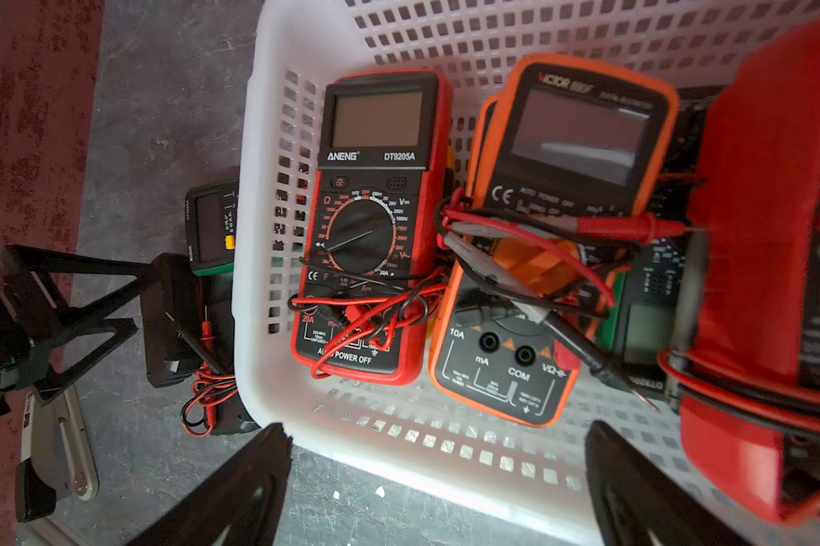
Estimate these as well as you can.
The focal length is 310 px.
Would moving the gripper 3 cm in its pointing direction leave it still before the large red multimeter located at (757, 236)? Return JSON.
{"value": true}
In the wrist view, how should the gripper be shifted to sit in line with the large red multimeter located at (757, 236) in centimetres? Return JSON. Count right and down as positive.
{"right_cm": 12, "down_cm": -5}
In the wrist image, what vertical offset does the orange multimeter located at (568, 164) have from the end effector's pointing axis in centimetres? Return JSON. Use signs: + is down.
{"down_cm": -6}
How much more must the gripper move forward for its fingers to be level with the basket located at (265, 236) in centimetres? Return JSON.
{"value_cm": 12}
